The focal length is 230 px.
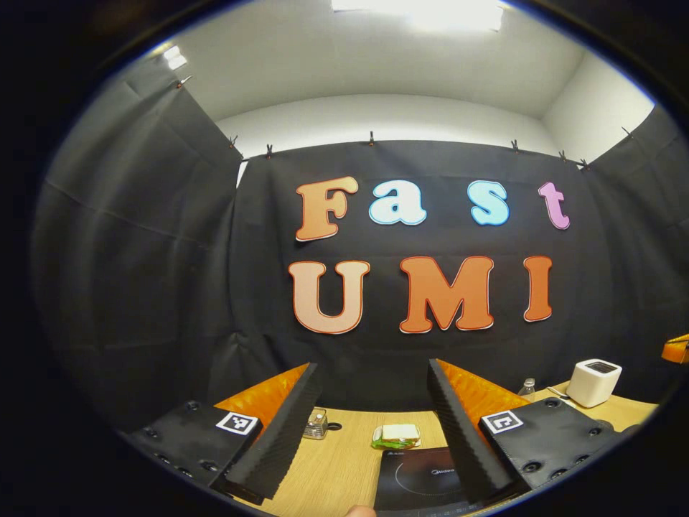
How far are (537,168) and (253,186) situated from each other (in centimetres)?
151.4

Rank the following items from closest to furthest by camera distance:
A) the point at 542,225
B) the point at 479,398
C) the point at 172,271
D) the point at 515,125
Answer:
the point at 479,398 < the point at 172,271 < the point at 542,225 < the point at 515,125

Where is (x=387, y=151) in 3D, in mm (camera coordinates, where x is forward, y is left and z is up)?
(1011, -202, 601)

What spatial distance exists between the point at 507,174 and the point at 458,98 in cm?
181.1

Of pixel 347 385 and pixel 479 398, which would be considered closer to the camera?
pixel 479 398

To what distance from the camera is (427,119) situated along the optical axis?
4.918ft

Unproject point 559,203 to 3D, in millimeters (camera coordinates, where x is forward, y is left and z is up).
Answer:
(727, -1049, 322)

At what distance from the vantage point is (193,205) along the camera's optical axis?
727 mm

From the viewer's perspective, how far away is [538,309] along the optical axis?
65.0 cm

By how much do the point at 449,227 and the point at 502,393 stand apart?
841 millimetres

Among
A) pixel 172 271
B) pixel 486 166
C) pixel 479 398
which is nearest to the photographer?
pixel 479 398

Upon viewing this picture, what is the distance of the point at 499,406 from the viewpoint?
65mm

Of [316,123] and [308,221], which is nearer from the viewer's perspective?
[308,221]

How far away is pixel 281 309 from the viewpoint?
87.0 cm

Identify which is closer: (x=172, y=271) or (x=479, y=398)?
(x=479, y=398)

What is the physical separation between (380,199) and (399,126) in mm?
1125

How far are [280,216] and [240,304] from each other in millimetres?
472

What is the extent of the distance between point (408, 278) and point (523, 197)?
71.2 cm

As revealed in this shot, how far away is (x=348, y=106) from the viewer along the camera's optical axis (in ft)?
5.31

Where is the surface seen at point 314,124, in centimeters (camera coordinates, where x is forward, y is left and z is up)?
(162.5, 28.3, 127.7)

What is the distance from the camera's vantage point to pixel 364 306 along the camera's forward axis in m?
0.80

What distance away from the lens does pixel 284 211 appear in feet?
3.33

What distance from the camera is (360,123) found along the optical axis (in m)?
1.57
